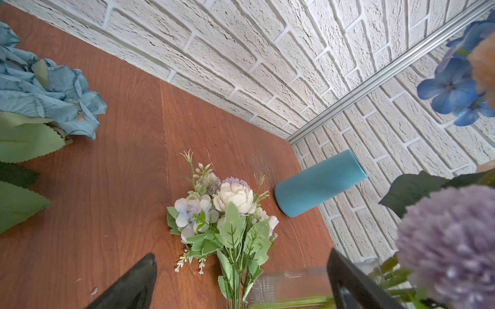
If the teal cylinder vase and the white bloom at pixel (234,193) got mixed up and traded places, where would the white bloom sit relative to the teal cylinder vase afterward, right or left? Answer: Right
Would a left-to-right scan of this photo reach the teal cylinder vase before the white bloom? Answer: No
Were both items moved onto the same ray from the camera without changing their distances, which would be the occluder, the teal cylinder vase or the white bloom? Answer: The white bloom
